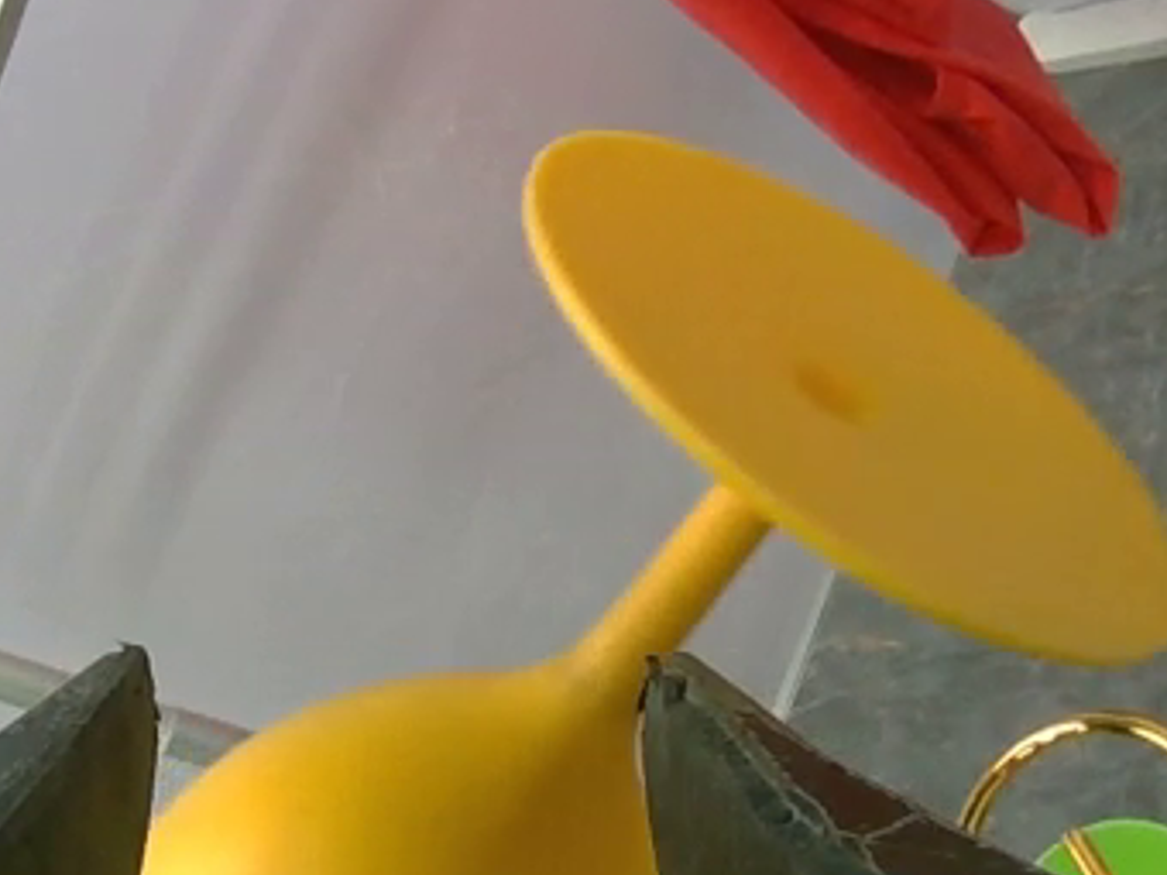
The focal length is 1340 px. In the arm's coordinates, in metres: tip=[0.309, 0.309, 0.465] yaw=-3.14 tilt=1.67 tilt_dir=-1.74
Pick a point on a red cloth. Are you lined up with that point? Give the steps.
Red cloth: at (842, 1)
Spot straight below the gripper: (582, 772)
Offset right in the image ≈ 0.045 m
Offset up in the image ≈ 0.343 m
Image right, in the arm's axes = (cos(yaw), sin(yaw)) = (cos(-3.14), sin(-3.14)) = (-1.000, -0.002)
Image up, in the arm's axes = (-sin(yaw), cos(yaw)) = (0.002, -1.000)
Move = offset right * image right + offset up * image up = 0.045 * (-1.000, -0.002) + 0.343 * (0.002, -1.000) = (-0.044, -0.343) m
Goal = tip + move = (0.309, 0.309) + (-0.044, -0.343) = (0.265, -0.034) m
Distance to move = sqrt((-0.044)^2 + (-0.343)^2) = 0.346 m
Lined up (within 0.02 m)? 0.346 >= 0.02, so no
